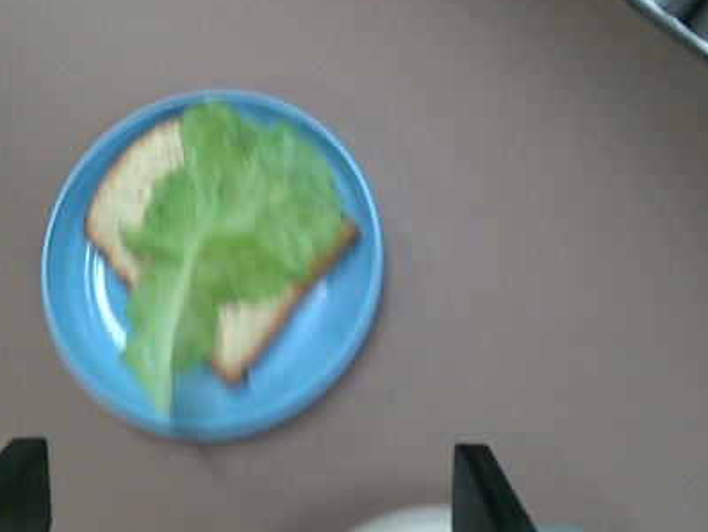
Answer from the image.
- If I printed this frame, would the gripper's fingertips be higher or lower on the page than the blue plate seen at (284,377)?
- Lower
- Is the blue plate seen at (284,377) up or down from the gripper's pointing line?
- Down
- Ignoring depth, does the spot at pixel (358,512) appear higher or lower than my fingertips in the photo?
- Lower
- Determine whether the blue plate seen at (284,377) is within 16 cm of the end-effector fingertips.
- No
